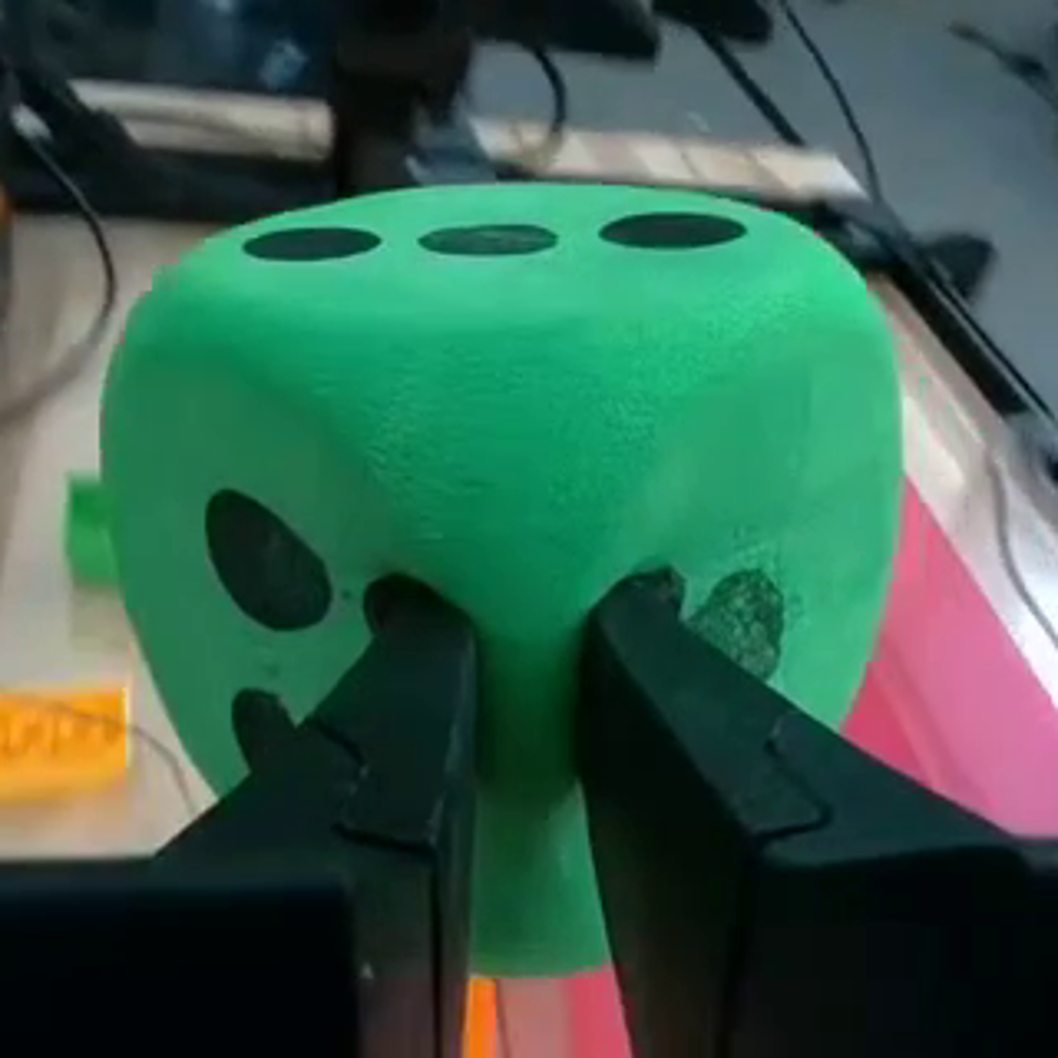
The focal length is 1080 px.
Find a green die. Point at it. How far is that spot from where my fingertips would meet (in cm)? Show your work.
Where the fingertips would meet: at (541, 631), depth ≈ 10.9 cm
Green die: at (520, 395), depth ≈ 9.5 cm
Ahead = object depth - fingertip depth = 9.5 - 10.9 = -1.4 cm
Right of the fingertips ≈ -0.3 cm
Down from the fingertips ≈ -2.3 cm
Total distance = sqrt(ahead^2 + right^2 + down^2) = sqrt((-1.4)^2 + (-0.3)^2 + (-2.3)^2) = 2.7 cm
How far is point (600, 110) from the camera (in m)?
2.861
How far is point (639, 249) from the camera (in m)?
0.126
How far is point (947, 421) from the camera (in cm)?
61.2
